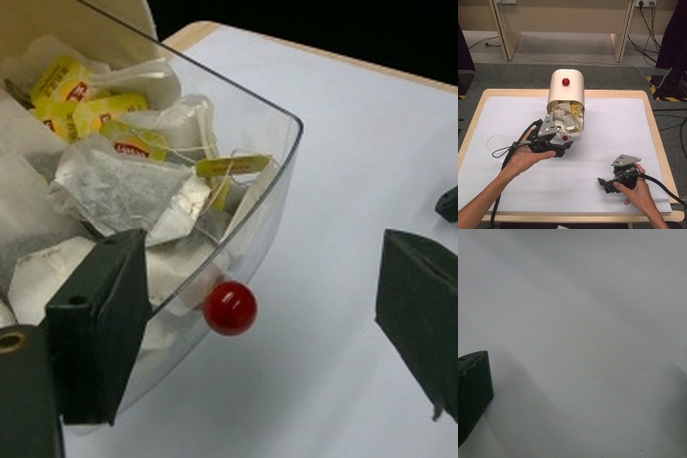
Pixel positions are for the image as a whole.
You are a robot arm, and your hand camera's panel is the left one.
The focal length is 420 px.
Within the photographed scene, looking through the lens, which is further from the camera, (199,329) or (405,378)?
(405,378)

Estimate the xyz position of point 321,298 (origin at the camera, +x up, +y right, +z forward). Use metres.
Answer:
(-0.045, 0.060, 0.268)

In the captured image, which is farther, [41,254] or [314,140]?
[314,140]

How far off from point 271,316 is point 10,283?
0.163 metres

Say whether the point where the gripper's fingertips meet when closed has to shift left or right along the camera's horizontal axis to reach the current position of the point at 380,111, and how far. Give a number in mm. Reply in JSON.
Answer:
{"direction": "right", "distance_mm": 131}

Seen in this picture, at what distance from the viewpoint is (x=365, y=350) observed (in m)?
0.244

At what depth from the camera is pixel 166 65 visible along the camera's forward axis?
0.159 metres

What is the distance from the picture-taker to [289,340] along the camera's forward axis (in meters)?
0.252

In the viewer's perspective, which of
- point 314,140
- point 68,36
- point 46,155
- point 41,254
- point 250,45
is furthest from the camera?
point 250,45

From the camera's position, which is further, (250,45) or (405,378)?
(250,45)

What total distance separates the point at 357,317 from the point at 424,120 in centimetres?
20.9

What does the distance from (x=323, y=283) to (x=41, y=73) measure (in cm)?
20.3

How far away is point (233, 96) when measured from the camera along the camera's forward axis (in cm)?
15.9

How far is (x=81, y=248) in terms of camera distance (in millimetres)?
154

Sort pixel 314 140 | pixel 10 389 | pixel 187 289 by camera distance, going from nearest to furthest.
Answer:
pixel 10 389 < pixel 187 289 < pixel 314 140

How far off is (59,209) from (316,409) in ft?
0.554

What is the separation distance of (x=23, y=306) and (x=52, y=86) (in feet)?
0.346

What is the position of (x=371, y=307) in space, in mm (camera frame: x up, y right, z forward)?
(-50, 90, 260)

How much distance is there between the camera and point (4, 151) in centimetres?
16.5

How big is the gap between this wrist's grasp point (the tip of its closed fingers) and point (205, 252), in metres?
0.031

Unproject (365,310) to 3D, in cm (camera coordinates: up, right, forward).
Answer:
(-5.1, 8.6, 26.0)

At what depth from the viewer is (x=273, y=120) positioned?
151 millimetres

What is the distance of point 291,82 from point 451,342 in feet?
1.298

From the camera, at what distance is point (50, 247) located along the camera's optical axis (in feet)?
0.502

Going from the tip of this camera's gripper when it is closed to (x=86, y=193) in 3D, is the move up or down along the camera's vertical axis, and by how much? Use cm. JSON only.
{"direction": "up", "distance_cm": 2.0}

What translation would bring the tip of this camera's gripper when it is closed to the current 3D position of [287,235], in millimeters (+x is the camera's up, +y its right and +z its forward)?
(3, 32, 189)

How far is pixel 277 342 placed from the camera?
253mm
